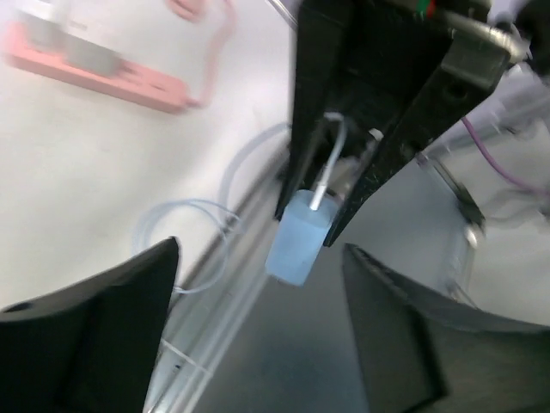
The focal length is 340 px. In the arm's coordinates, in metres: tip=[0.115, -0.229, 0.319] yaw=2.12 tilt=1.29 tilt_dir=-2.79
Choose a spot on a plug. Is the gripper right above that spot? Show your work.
Plug: at (92, 40)
Where the gripper would land: (119, 297)
Error right in the picture ≈ -0.088 m
Error up in the picture ≈ 0.258 m
Picture right, in the arm's axes = (cos(yaw), sin(yaw)) = (cos(2.12), sin(2.12)) = (-0.522, 0.853)
Picture up, in the arm's axes = (-sin(yaw), cos(yaw)) = (-0.853, -0.522)
Move = error right × picture right + error up × picture up = -0.088 × (-0.522, 0.853) + 0.258 × (-0.853, -0.522) = (-0.174, -0.210) m
New position = tip + move = (0.115, -0.229) + (-0.174, -0.210) = (-0.059, -0.439) m
Length of the move = √((-0.174)² + (-0.210)²) = 0.273 m
Lined up (within 0.02 m)? 0.273 ≥ 0.02, so no
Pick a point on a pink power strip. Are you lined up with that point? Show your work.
Pink power strip: at (143, 86)
Where the gripper would land: (119, 297)
Error right in the picture ≈ -0.021 m (as if seen from straight overhead; perspective puts the point's pixel right of the landing spot)
Error up in the picture ≈ 0.267 m
Picture right, in the arm's axes = (cos(yaw), sin(yaw)) = (cos(2.12), sin(2.12)) = (-0.522, 0.853)
Picture up, in the arm's axes = (-sin(yaw), cos(yaw)) = (-0.853, -0.522)
Move = error right × picture right + error up × picture up = -0.021 × (-0.522, 0.853) + 0.267 × (-0.853, -0.522) = (-0.217, -0.157) m
New position = tip + move = (0.115, -0.229) + (-0.217, -0.157) = (-0.102, -0.386) m
Length of the move = √((-0.217)² + (-0.157)²) = 0.268 m
Lined up (within 0.02 m)? 0.268 ≥ 0.02, so no
